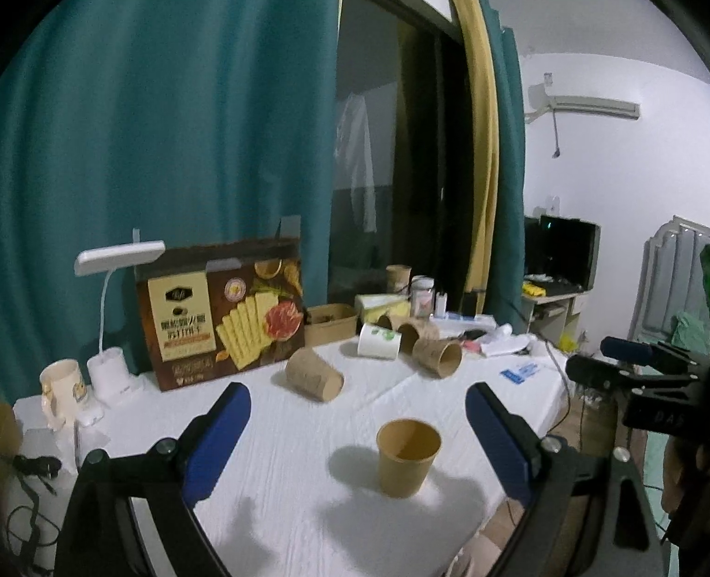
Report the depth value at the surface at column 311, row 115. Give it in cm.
The depth is 57.0 cm.
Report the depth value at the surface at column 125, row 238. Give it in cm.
The depth is 43.5 cm.
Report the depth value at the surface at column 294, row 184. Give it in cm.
The depth is 63.5 cm.
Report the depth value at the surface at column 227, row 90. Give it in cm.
The depth is 48.6 cm.
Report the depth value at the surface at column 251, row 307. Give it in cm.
The depth is 53.5 cm.
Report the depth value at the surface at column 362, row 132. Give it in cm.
The depth is 152.5 cm.
